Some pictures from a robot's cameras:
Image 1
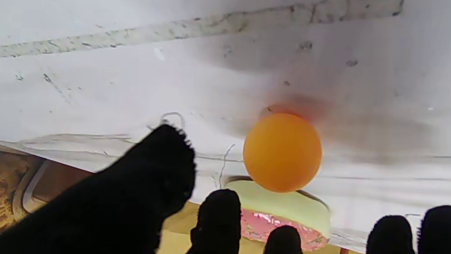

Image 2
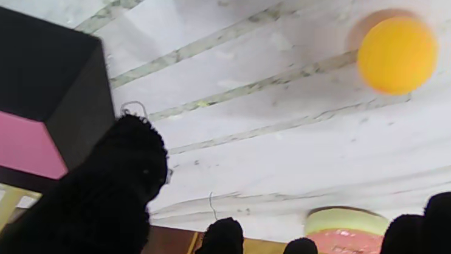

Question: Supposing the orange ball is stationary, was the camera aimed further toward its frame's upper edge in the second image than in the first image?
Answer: no

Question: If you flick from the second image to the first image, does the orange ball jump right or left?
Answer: left

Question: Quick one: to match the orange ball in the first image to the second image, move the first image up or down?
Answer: up

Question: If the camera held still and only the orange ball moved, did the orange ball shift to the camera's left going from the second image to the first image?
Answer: yes

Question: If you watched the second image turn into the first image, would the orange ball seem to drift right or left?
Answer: left

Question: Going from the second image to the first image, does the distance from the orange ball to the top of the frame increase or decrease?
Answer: increase

